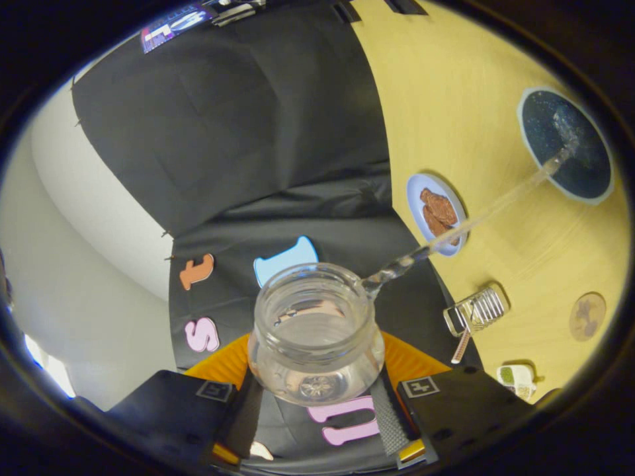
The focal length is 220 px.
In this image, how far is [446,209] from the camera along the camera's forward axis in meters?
0.36

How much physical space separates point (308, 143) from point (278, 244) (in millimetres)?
575

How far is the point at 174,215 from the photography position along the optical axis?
132.8 cm

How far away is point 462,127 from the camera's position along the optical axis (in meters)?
0.23

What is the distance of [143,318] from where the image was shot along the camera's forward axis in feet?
6.30

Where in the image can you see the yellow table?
[459,99]

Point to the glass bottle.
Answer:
(317,337)

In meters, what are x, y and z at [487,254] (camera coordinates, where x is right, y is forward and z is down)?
(0.300, 0.294, 0.030)

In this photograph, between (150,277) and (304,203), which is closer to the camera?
(304,203)

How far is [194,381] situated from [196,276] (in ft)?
4.11

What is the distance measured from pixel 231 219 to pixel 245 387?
1.27 meters

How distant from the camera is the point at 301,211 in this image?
1.03m

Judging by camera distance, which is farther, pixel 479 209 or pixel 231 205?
pixel 231 205

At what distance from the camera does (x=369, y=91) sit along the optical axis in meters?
0.73

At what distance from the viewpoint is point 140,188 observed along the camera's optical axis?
115.7 cm

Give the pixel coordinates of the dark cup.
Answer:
[565, 143]

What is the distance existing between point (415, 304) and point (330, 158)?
851 millimetres

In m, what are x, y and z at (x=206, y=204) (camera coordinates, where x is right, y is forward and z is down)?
(-0.708, 1.248, -0.251)

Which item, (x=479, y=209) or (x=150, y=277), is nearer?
(x=479, y=209)

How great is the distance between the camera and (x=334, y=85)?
713mm

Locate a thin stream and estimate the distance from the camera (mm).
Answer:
(472,222), 300 mm
